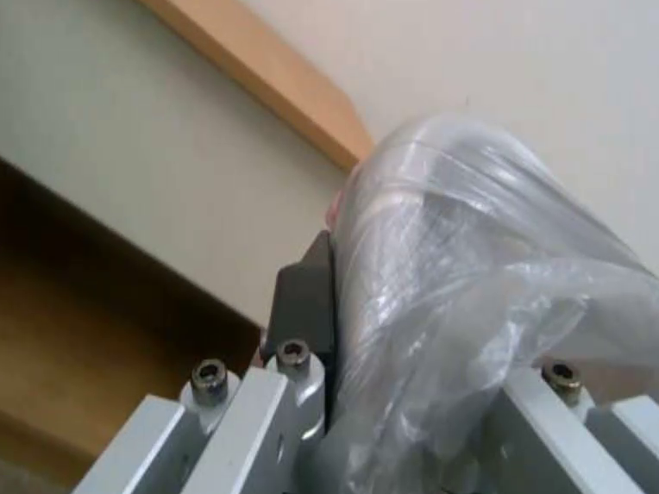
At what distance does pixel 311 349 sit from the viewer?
10.6 cm

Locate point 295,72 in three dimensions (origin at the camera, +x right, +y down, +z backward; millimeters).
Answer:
(-39, -151, -489)

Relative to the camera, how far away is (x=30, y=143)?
34.5 cm

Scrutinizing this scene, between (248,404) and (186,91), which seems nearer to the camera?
(248,404)

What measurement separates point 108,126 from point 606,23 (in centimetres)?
75.2

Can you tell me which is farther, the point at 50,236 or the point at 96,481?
the point at 50,236

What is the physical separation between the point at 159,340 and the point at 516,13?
2.233ft

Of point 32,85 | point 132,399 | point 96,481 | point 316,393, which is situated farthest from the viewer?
point 132,399

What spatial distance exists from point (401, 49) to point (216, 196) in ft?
1.394

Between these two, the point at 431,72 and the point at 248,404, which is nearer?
the point at 248,404

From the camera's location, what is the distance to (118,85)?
13.22 inches

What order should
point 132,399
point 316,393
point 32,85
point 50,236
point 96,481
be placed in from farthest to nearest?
point 50,236, point 132,399, point 32,85, point 316,393, point 96,481

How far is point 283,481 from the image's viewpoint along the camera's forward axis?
9.1 centimetres

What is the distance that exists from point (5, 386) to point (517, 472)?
21.69 inches

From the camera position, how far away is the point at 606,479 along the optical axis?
0.071 metres

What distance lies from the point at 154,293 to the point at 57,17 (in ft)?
1.466

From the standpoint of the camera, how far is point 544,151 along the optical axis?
0.750 m

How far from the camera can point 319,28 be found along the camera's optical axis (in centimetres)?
65.7

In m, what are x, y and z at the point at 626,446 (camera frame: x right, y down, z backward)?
(0.058, 0.029, -0.084)

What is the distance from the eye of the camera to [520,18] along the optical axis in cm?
68.3

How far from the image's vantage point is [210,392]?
9.7 cm

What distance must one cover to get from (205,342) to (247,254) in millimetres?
356

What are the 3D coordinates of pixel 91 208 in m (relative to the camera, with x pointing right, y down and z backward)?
(-0.211, -0.026, -0.368)
